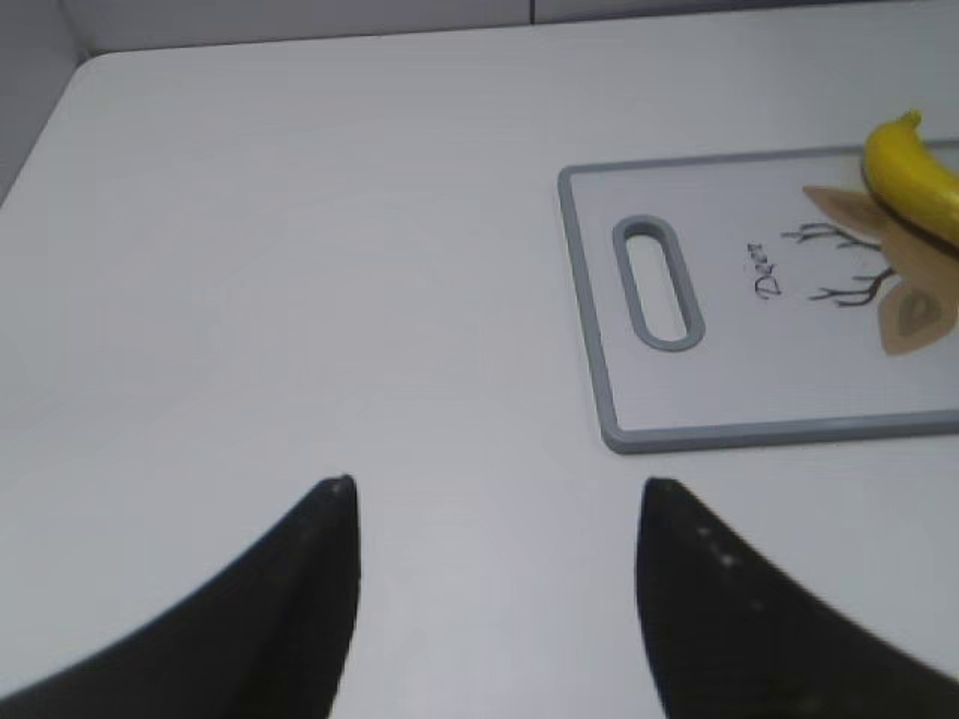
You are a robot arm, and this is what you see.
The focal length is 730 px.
To set a cup down right next to the banana, which side of the image should it go on, left or right? Answer in JSON. -> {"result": "right"}
Suppose the banana moved straight down the image without any sideways drift. Would it end up in the left half of the frame? Answer in JSON. -> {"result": "no"}
